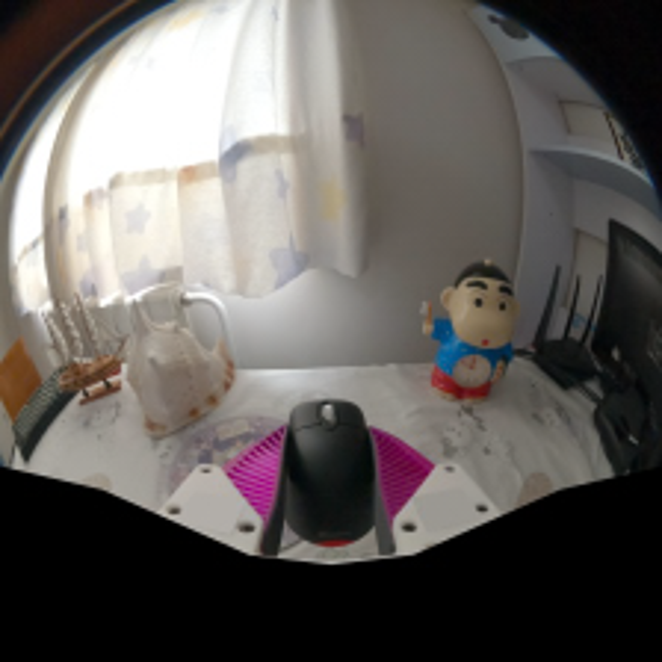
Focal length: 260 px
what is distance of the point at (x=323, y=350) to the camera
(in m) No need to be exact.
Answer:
0.75 m
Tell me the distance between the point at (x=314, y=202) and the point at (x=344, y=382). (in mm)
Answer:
399 mm
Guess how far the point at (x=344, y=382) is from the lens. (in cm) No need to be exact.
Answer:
45 cm
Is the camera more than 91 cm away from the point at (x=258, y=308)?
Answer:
nope
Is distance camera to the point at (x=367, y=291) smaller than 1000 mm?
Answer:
yep
